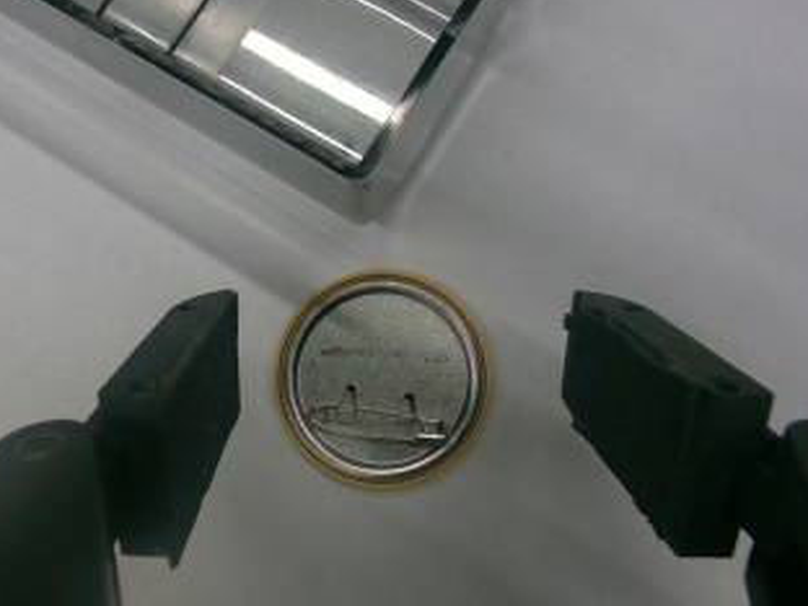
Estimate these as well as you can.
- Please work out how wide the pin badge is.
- Maybe 43 millimeters.
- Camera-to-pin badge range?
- I'd say 118 millimeters.
